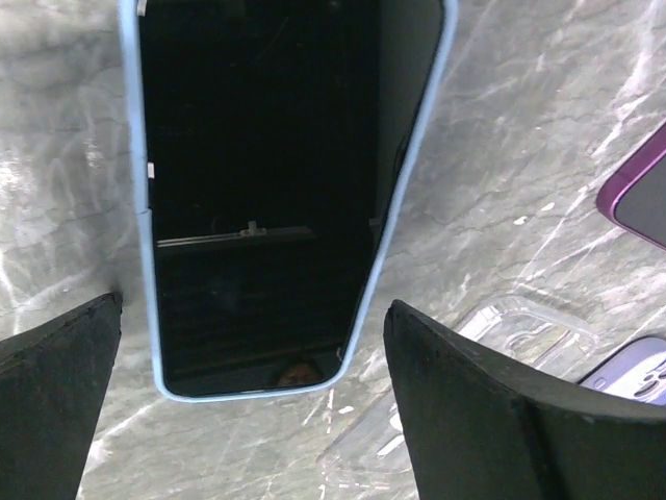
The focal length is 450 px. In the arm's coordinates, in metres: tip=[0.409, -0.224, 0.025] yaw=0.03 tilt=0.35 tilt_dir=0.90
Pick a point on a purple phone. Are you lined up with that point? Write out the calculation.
Purple phone: at (656, 195)
Where the gripper would land: (250, 301)
Error right in the image ≈ 0.148 m
Error up in the image ≈ 0.026 m
Image right, in the arm's axes = (cos(yaw), sin(yaw)) = (cos(0.03), sin(0.03)) = (1.000, 0.030)
Image up, in the arm's axes = (-sin(yaw), cos(yaw)) = (-0.030, 1.000)
Move = error right × image right + error up × image up = 0.148 × (1.000, 0.030) + 0.026 × (-0.030, 1.000) = (0.147, 0.030) m
Goal = tip + move = (0.409, -0.224) + (0.147, 0.030) = (0.556, -0.194) m
Length of the move = √(0.147² + 0.030²) = 0.150 m
Lined up (within 0.02 m)? 0.150 ≥ 0.02, so no
